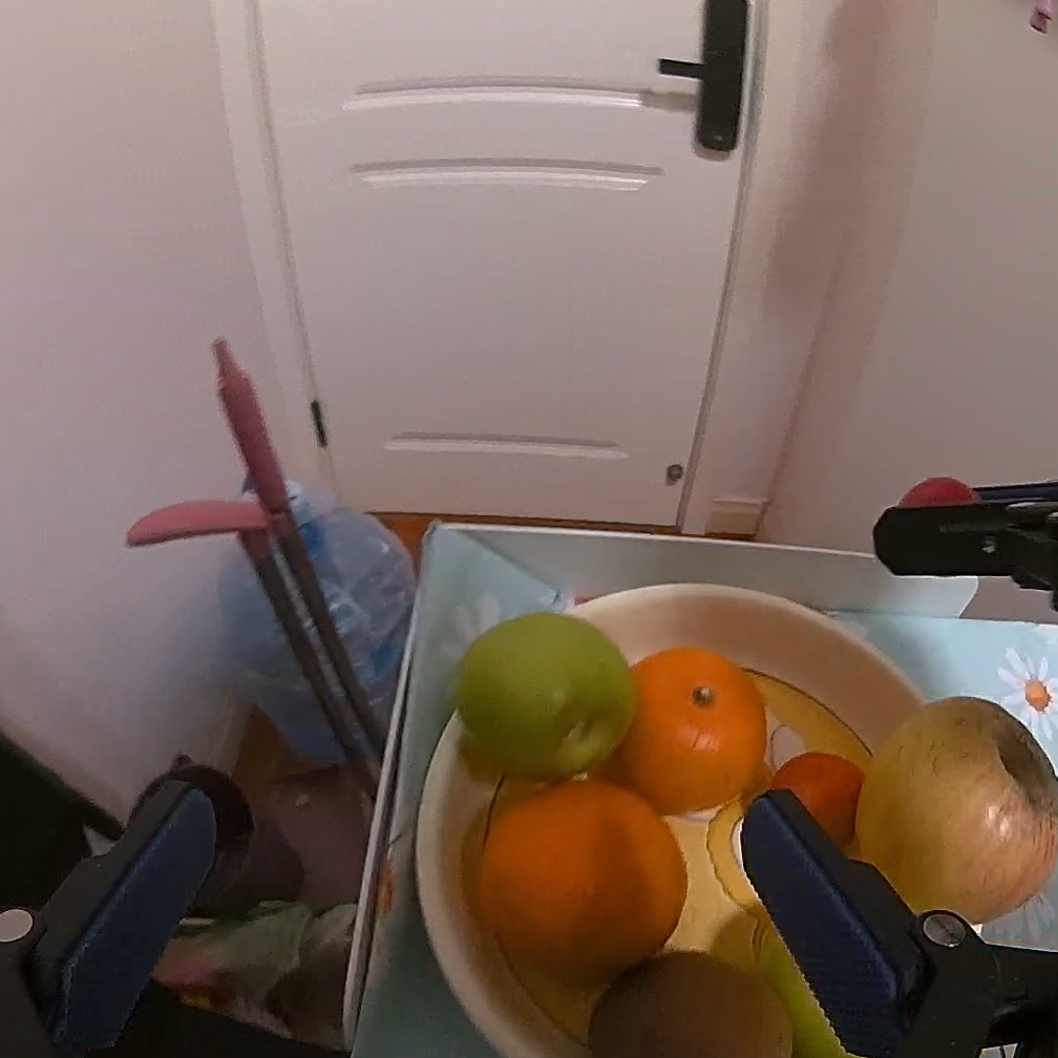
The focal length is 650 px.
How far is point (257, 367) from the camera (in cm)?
106.0
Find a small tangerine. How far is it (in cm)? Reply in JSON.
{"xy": [820, 790], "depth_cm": 18.7}
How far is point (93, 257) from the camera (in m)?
0.563
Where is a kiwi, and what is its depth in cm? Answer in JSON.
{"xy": [689, 1034], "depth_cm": 12.5}
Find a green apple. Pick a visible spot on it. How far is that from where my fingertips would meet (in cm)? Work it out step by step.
Where the fingertips would meet: pixel (479, 776), depth: about 13.1 cm
Green apple: pixel (545, 691), depth: about 17.2 cm
Forward = object depth - fingertip depth = 17.2 - 13.1 = 4.1 cm
Right of the fingertips: about 1.8 cm
Down from the fingertips: about -1.2 cm
Straight-line distance = sqrt(forward^2 + right^2 + down^2) = sqrt(4.1^2 + 1.8^2 + (-1.2)^2) = 4.6 cm
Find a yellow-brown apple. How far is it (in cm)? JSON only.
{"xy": [965, 806], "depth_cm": 12.6}
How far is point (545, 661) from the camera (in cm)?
17.6
